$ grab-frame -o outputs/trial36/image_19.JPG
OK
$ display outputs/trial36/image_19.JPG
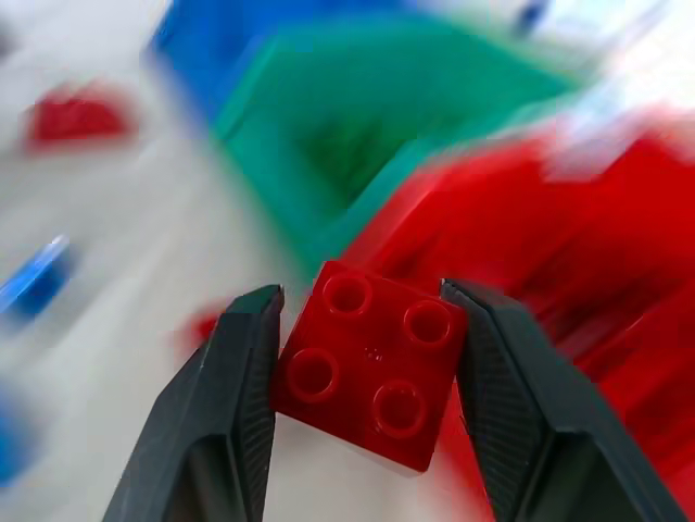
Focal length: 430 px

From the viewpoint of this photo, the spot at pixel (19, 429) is six inches away.
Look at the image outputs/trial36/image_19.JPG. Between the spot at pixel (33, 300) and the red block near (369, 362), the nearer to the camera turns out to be the red block near (369, 362).
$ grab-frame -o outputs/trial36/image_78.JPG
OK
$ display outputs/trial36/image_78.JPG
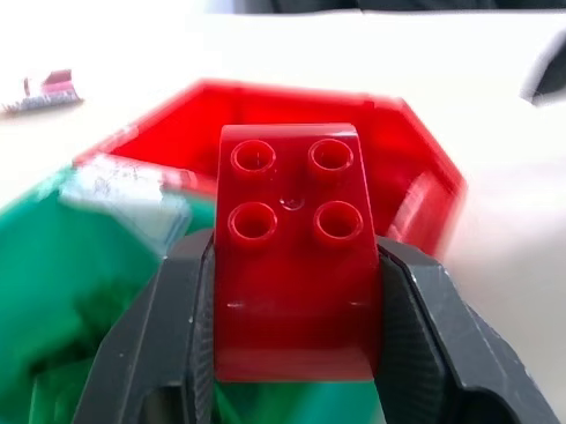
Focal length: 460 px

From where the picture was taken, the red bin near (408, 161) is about eleven inches away.
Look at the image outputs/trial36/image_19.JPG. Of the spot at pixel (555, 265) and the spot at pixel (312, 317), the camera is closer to the spot at pixel (312, 317).
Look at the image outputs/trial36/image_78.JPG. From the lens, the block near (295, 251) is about three inches away.
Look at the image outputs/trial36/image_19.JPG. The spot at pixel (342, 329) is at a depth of three inches.
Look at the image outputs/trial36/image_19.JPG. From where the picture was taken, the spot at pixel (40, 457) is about six inches away.
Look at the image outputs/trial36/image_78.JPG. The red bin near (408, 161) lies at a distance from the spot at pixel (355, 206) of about eight inches.
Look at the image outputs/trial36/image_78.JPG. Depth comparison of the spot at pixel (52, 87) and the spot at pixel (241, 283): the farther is the spot at pixel (52, 87).
